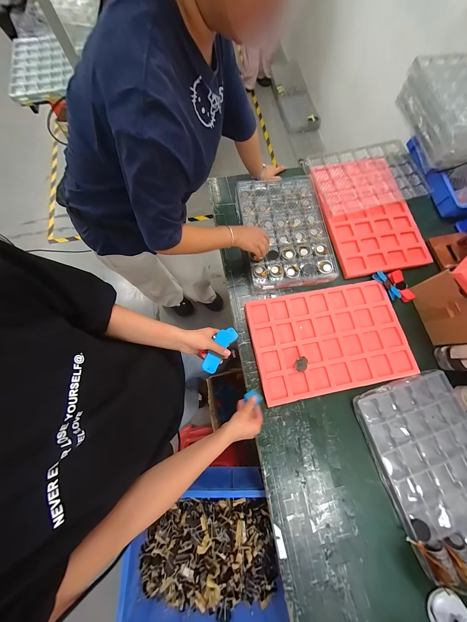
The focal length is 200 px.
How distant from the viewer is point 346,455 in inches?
23.33

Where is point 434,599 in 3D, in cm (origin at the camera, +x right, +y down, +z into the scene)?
(50.4, 72.5, 51.3)

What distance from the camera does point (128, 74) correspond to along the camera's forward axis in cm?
30.7

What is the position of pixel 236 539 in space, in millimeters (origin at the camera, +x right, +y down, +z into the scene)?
(10, 649, 580)

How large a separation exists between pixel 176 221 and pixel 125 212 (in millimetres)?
219

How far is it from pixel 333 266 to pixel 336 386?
1.291ft

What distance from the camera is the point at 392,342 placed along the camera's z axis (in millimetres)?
671

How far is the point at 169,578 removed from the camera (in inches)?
23.53

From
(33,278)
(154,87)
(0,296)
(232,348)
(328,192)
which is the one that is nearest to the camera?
(0,296)

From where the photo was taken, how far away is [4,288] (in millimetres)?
208

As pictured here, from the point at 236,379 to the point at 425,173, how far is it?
128.2 centimetres

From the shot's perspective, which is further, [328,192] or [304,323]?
[328,192]

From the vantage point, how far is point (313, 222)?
76.3cm

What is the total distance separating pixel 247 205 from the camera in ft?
2.560

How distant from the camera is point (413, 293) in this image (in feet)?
2.324

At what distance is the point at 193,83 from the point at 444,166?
96.3 centimetres

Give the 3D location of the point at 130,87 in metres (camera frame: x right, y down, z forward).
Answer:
(-0.160, -0.347, 0.317)

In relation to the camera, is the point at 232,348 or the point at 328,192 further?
the point at 232,348

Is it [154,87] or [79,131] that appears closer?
[154,87]

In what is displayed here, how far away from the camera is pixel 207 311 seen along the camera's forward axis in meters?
1.485

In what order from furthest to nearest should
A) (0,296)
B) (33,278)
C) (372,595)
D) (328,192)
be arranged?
(328,192) → (372,595) → (33,278) → (0,296)

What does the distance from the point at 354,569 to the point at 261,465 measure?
32.5 cm

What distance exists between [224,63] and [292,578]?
1259 millimetres
